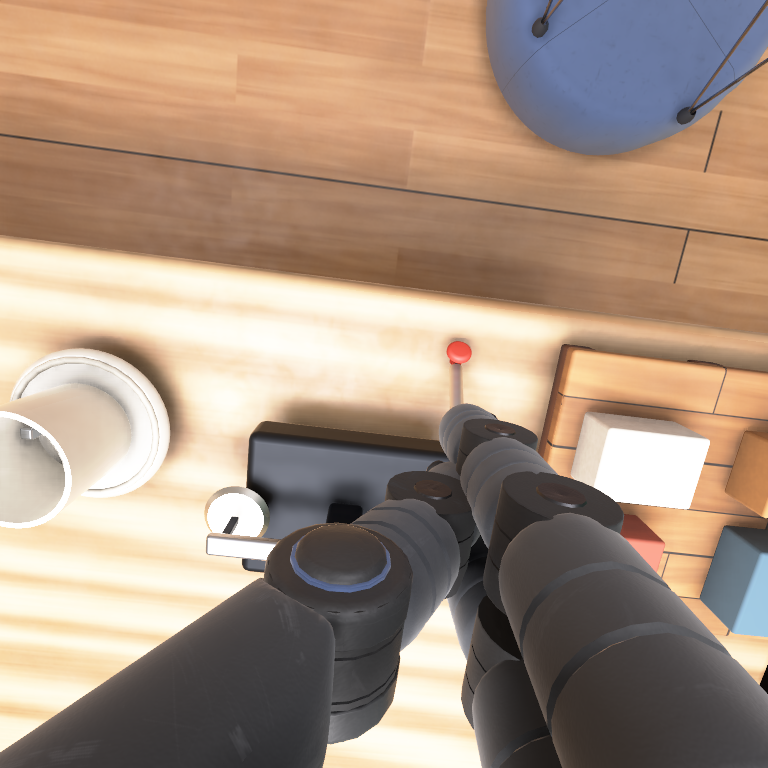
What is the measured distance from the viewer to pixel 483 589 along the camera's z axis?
0.363ft

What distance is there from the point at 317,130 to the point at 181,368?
849 millimetres

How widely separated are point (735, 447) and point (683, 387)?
76 millimetres

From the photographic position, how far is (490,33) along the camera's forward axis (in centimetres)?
94.7

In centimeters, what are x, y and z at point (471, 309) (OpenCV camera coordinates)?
(7.8, -6.6, 40.7)

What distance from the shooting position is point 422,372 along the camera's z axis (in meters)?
0.420

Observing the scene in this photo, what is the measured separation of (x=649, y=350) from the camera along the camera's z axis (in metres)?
0.417

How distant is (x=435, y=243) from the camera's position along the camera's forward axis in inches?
43.75

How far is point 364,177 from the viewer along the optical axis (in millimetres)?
1073

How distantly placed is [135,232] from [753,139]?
1468 millimetres

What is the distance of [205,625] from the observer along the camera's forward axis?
0.215ft

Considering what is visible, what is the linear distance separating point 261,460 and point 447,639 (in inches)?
11.67

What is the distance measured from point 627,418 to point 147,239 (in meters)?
1.120

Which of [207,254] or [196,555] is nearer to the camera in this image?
[196,555]

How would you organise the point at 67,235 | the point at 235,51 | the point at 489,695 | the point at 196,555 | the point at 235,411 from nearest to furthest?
the point at 489,695 → the point at 235,411 → the point at 196,555 → the point at 235,51 → the point at 67,235

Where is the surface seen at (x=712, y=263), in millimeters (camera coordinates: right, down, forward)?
(811, -298, 1131)

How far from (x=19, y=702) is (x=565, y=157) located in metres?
1.330

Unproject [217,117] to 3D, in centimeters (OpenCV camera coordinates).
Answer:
(-37.7, -60.4, 103.9)

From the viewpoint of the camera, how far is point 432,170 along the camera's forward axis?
1071mm

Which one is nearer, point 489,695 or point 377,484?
point 489,695

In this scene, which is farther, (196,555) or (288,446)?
(196,555)

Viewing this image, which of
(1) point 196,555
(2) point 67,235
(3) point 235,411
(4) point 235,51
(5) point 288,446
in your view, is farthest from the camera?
(2) point 67,235

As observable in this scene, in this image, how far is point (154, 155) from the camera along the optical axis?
3.465 feet
